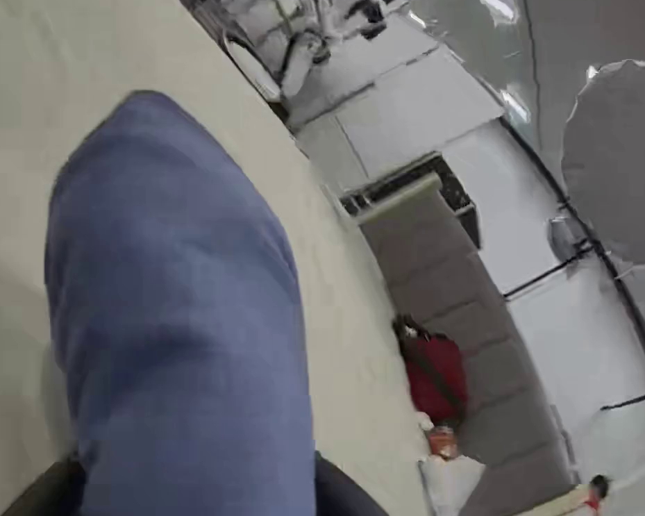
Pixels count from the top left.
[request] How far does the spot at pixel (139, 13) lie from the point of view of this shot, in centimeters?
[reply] about 43.6 cm
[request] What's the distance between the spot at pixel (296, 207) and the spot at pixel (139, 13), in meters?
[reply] about 0.409 m
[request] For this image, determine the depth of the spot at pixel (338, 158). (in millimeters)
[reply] about 3259 mm
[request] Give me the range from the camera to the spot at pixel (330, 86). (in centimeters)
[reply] about 365.6 cm
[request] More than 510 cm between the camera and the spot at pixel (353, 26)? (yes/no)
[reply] no
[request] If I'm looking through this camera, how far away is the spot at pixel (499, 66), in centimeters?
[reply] about 785.0 cm
